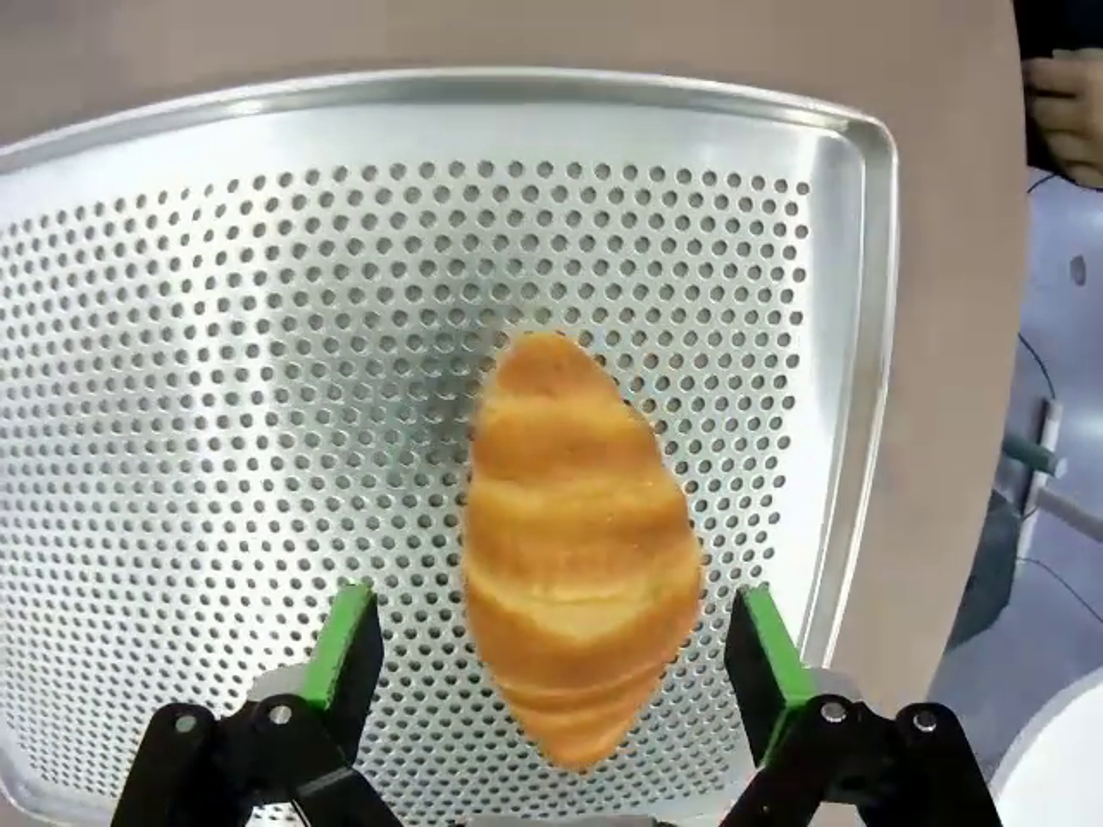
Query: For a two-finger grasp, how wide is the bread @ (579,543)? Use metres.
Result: 0.063 m.
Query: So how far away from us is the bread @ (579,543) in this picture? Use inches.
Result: 5.9 in.
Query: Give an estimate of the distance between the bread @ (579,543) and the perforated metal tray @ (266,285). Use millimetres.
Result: 113 mm.
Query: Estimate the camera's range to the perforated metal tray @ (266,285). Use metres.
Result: 0.163 m.
